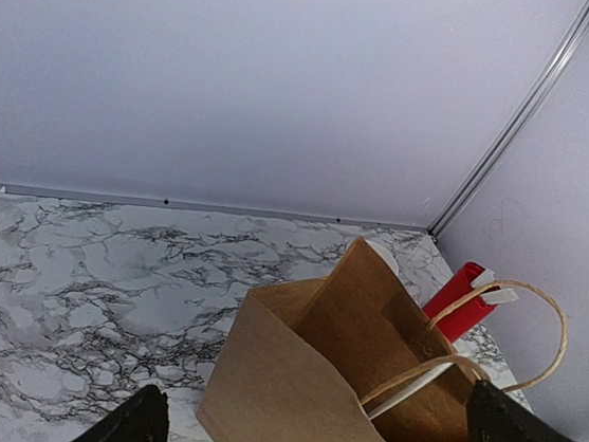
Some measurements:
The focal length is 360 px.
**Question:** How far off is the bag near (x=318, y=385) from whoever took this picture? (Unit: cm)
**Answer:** 19.9

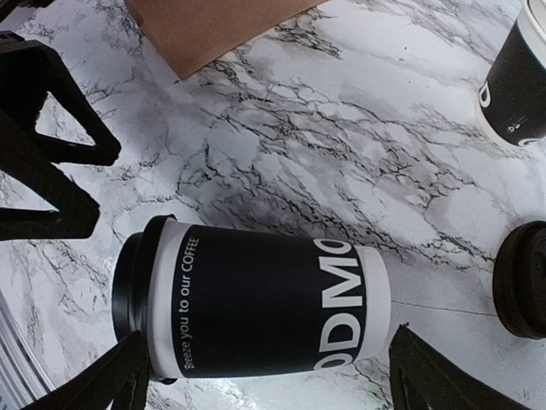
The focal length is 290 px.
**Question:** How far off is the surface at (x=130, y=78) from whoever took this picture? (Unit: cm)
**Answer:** 24.8

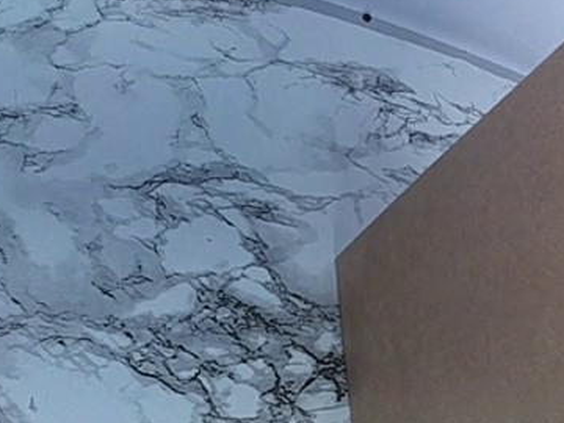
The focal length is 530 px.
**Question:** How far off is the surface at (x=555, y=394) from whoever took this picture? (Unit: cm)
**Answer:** 16.0

